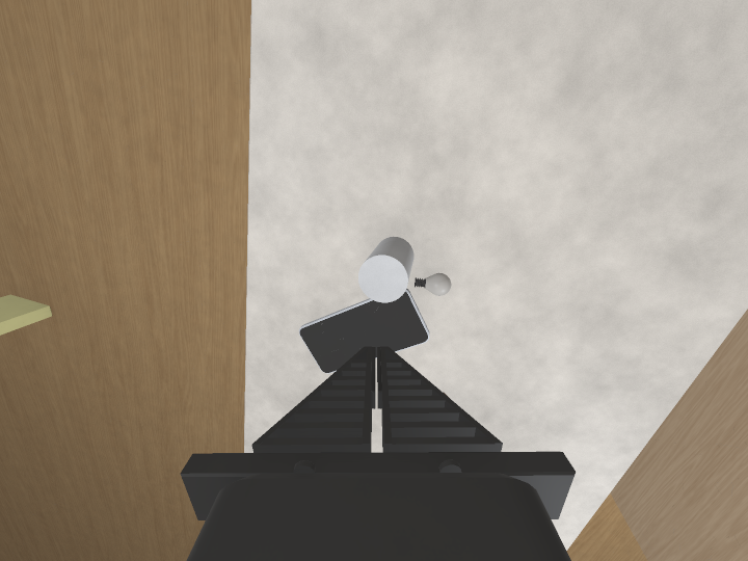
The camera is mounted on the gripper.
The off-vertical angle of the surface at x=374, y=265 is 90 deg.
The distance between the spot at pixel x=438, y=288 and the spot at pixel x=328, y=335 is 15.8cm.
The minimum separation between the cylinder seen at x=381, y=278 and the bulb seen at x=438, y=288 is 1.0cm.
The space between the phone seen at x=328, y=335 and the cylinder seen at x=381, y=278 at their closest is 1.5cm.
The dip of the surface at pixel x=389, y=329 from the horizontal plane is 0 deg.
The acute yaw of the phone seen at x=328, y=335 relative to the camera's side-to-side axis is 27 deg.
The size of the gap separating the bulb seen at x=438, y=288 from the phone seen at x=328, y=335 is 1.2cm.
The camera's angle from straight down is 23 deg.
